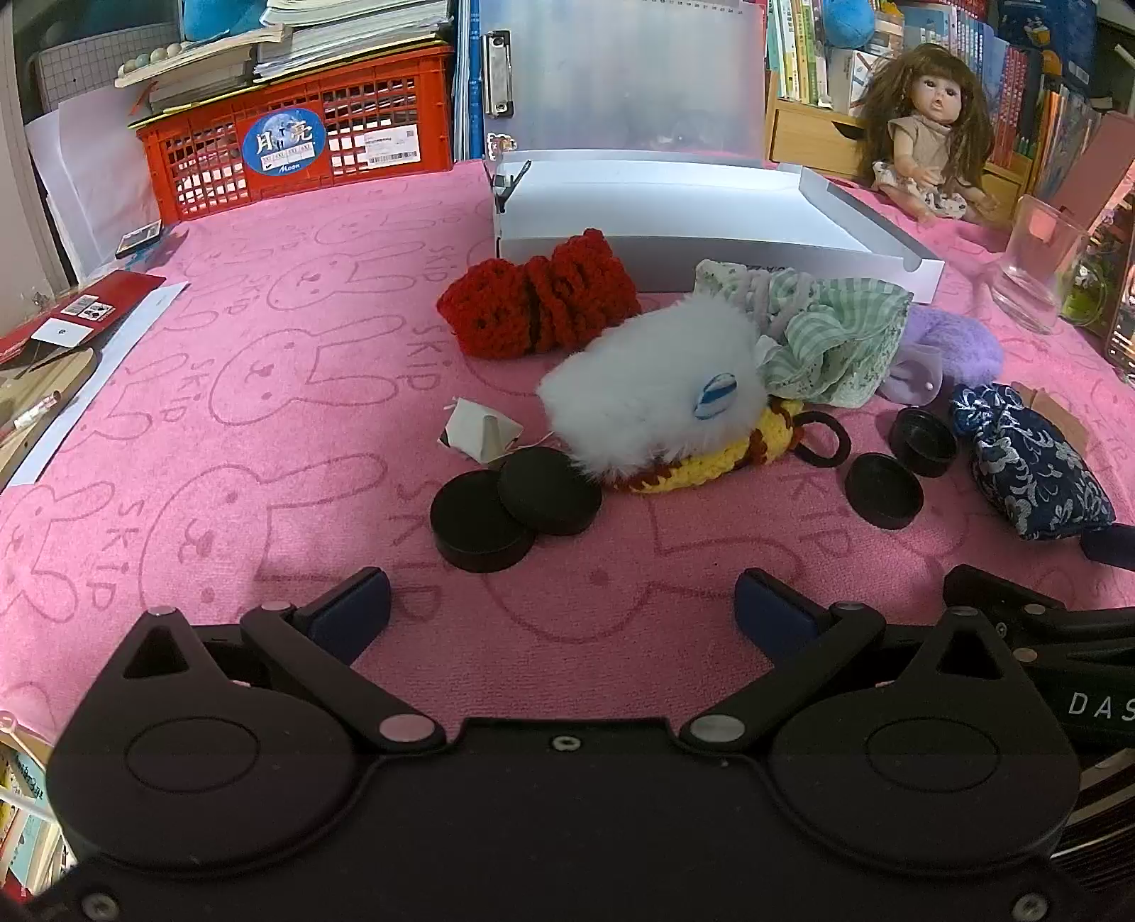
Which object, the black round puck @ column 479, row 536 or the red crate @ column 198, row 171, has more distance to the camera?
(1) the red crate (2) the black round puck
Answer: 1
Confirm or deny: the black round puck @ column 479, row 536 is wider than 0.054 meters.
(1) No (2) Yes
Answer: 1
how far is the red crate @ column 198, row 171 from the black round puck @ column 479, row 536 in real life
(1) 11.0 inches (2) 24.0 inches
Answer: 2
